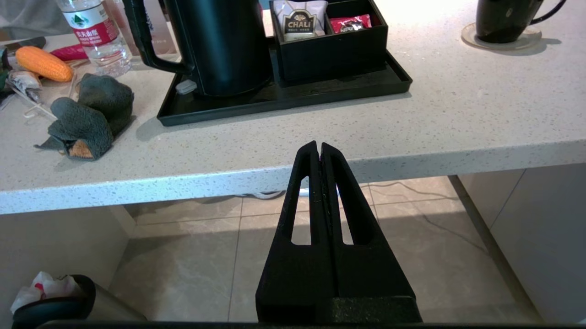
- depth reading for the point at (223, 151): 38 cm
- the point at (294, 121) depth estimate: 41 cm
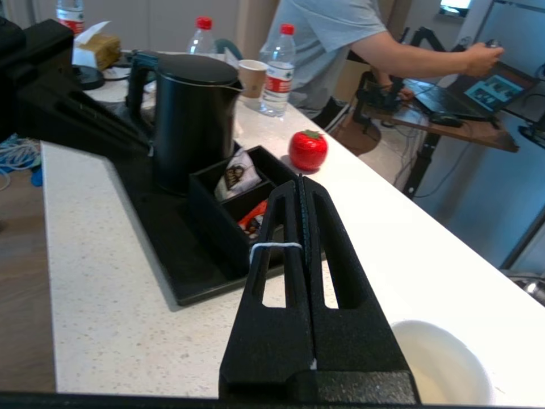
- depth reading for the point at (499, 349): 44 cm
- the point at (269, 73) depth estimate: 89 cm
